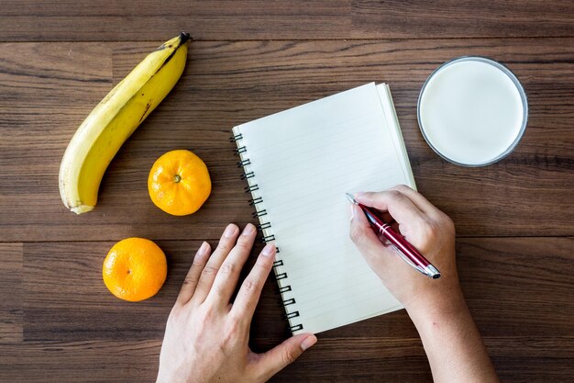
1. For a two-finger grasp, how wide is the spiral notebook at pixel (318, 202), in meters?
About 0.157 m.
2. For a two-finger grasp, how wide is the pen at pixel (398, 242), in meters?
About 0.011 m.
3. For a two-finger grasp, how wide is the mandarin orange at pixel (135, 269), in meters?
About 0.060 m.
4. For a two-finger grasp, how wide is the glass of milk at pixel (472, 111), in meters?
About 0.100 m.
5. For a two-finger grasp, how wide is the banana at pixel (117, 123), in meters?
About 0.041 m.
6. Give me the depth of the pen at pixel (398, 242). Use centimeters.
I'd estimate 68.1 cm.
